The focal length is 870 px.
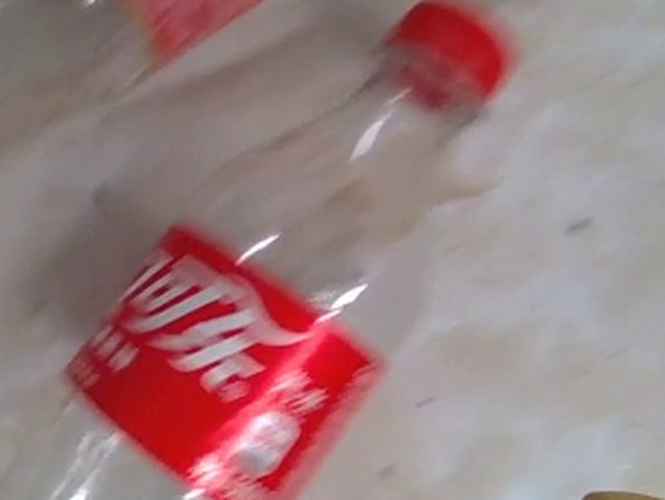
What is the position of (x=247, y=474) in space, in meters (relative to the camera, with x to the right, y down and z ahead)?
(-0.018, 0.048, 0.186)

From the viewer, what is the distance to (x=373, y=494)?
0.248m

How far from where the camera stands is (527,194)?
260 millimetres

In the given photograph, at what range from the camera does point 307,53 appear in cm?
25.0

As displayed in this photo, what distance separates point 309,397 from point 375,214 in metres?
0.077

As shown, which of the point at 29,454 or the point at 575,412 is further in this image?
the point at 575,412

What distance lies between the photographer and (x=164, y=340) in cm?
18.7

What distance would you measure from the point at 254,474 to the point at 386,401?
0.071 meters

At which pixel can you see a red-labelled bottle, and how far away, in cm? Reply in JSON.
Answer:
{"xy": [232, 375], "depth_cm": 18.4}

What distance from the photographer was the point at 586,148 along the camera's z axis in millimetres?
264

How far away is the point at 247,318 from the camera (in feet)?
0.614

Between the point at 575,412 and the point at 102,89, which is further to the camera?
the point at 575,412

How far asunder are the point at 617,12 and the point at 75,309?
18.0 cm

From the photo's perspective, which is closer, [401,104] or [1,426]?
[1,426]

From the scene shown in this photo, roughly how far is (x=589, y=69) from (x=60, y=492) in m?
0.193

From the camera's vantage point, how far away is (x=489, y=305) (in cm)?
25.7

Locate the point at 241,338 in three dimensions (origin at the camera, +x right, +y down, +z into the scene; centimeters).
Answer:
(-2.0, 1.9, 18.6)

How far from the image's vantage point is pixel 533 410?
0.258 meters
